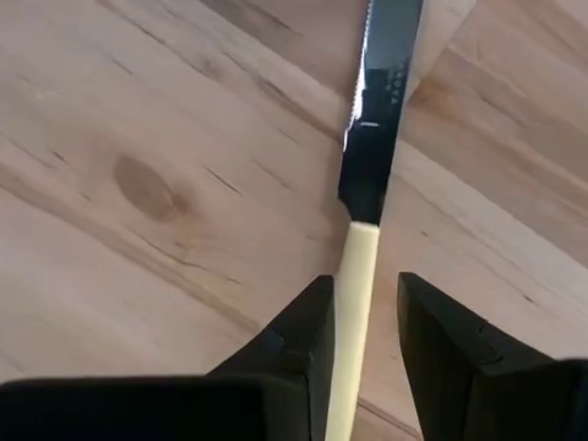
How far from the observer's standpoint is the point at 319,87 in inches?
4.83

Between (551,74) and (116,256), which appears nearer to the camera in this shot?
(551,74)

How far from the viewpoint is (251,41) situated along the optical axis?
0.123 metres

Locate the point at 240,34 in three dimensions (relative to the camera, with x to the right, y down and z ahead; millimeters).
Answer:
(-16, -57, 123)

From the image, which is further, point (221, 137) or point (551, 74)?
point (221, 137)

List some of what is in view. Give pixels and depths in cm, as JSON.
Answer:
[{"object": "cream-handled knife", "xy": [358, 282], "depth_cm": 13.2}]

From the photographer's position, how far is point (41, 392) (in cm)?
3.7

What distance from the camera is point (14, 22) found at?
0.138 meters

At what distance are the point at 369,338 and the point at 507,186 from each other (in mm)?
72

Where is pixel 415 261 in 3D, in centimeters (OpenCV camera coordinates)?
(4.2, 1.4, 13.3)

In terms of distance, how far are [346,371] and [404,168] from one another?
75 millimetres

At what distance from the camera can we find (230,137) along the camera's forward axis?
13.4 cm

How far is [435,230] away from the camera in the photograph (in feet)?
0.420

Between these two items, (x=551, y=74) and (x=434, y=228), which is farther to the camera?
(x=434, y=228)

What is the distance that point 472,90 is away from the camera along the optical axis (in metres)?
0.113

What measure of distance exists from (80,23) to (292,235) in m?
0.097

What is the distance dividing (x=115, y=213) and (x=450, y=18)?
0.130 m

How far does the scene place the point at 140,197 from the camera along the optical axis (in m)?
0.149
